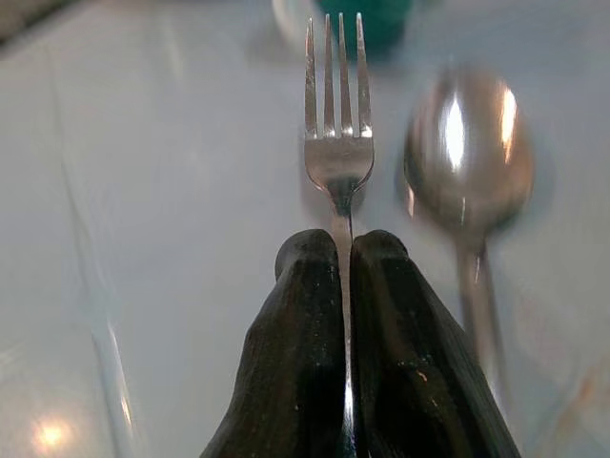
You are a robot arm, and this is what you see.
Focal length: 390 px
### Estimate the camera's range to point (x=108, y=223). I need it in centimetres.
I'd say 14.7 centimetres.

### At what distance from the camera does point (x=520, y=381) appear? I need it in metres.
Approximately 0.091 metres.

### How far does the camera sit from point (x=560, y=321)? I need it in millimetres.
I'd estimate 99 millimetres.

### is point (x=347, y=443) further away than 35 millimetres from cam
yep

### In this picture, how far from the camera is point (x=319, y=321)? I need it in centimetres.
Looks like 6.5 centimetres.

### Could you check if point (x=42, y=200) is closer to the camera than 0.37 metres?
yep

